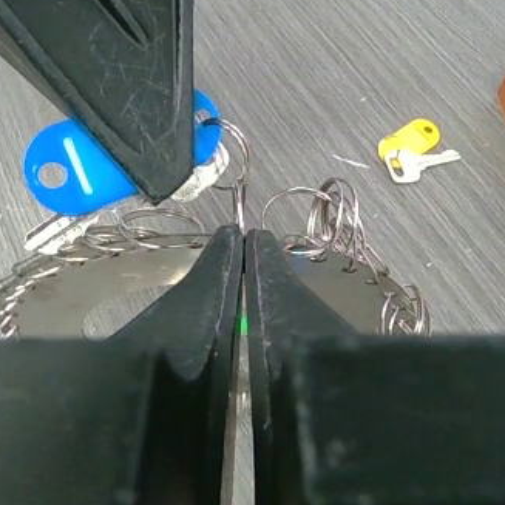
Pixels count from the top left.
Q1. To grab the yellow-tagged key seen at x=417, y=138 from the side while staying clear of the blue tag seen at x=94, y=184, approach from its left or right side, camera's view?
A1. right

Q2. If you push the yellow-tagged key seen at x=417, y=138 sideways from its left side, as seen from the camera, does it move toward the gripper or away from the gripper?
A2. away from the gripper

Q3. Suppose scene points in front of the lens get negative z values. Which object's z is the minimum of the two, the yellow-tagged key seen at x=417, y=138 or the blue tag seen at x=94, y=184?
A3. the yellow-tagged key

